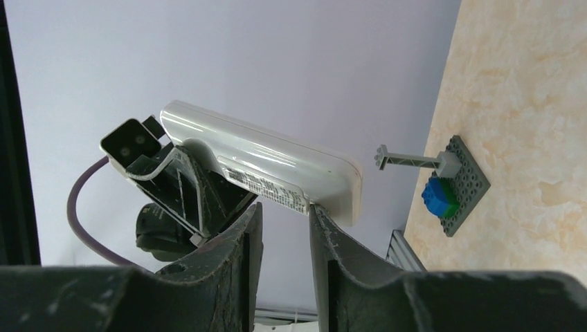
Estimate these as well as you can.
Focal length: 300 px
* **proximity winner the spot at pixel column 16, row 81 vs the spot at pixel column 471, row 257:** The spot at pixel column 471, row 257
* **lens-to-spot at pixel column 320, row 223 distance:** 11 cm
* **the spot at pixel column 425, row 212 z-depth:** 62 cm
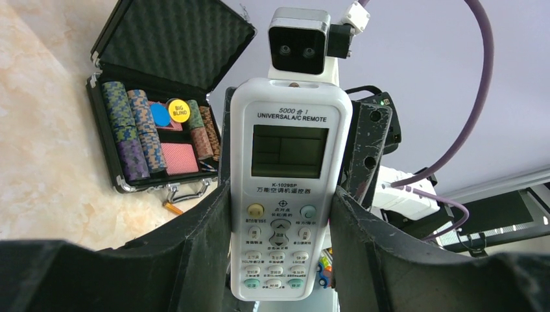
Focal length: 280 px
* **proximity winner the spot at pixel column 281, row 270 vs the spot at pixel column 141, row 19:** The spot at pixel column 281, row 270
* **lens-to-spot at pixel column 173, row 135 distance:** 59 cm
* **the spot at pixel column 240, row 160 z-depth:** 12 cm
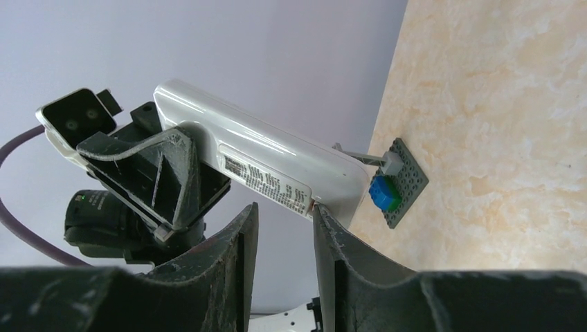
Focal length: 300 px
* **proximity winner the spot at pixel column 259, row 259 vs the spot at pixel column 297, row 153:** The spot at pixel column 297, row 153
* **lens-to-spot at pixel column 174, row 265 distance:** 8 cm
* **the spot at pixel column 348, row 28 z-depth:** 67 cm
